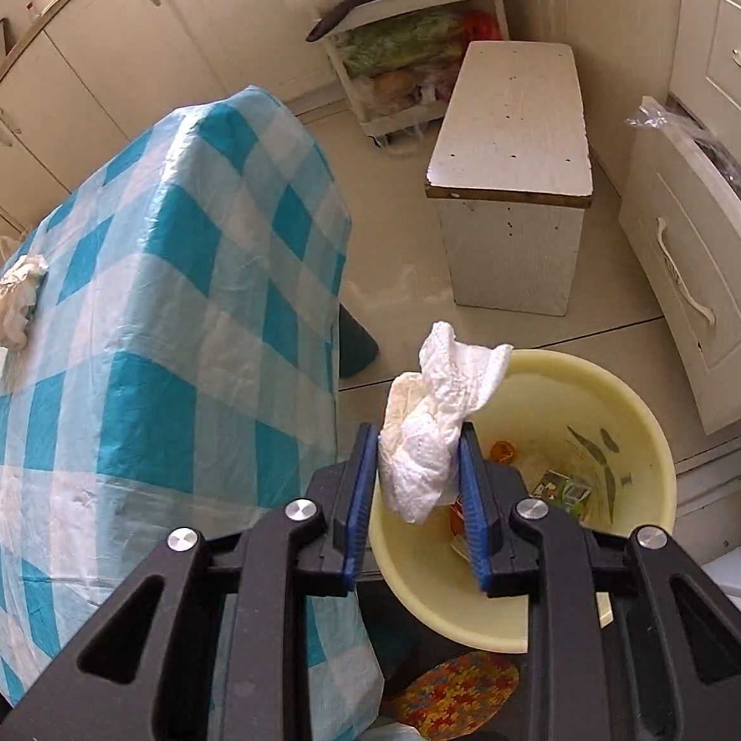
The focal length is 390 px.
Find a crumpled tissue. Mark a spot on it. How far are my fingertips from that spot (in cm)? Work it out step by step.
Where the fingertips would meet: at (420, 449), depth ≈ 12.9 cm
Crumpled tissue: at (436, 416), depth ≈ 11.2 cm
Forward = object depth - fingertip depth = 11.2 - 12.9 = -1.7 cm
Right of the fingertips ≈ 0.4 cm
Down from the fingertips ≈ -1.5 cm
Distance = √(forward² + right² + down²) = √((-1.7)² + 0.4² + (-1.5)²) = 2.3 cm
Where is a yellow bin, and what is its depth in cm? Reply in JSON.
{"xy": [639, 423], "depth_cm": 24.3}
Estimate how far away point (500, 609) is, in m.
0.271
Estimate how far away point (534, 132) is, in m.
0.375
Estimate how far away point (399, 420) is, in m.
0.121
